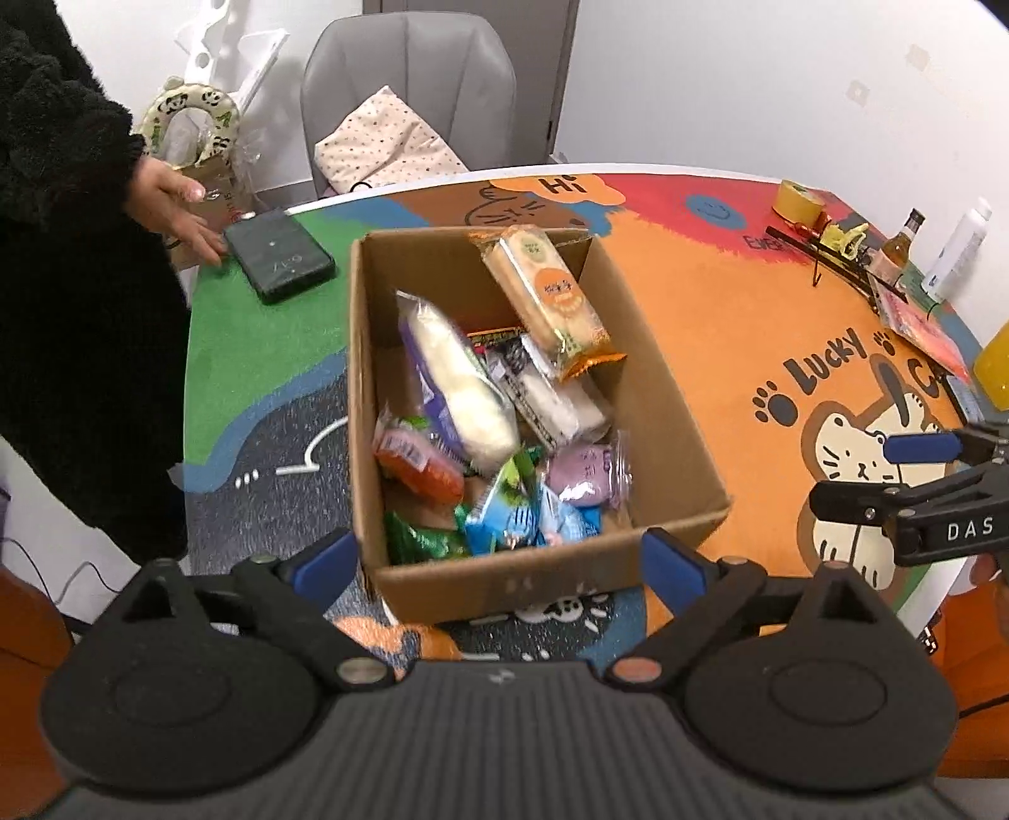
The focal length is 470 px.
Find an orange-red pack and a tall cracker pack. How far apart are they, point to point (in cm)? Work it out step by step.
Orange-red pack: pixel (417, 464), depth ≈ 23.1 cm
Tall cracker pack: pixel (546, 294), depth ≈ 24.4 cm
Difference in the image plane ≈ 11.1 cm
Depth difference = 24.4 - 23.1 = 1.3 cm
Total distance = √(difference in the image plane² + depth difference²) = √(11.1² + 1.3²) = 11.2 cm
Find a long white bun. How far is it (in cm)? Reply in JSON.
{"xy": [464, 392], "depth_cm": 26.3}
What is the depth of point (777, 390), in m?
0.366
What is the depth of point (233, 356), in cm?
33.0
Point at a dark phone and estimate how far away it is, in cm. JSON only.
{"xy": [278, 256], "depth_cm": 38.5}
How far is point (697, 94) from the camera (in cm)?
107.8
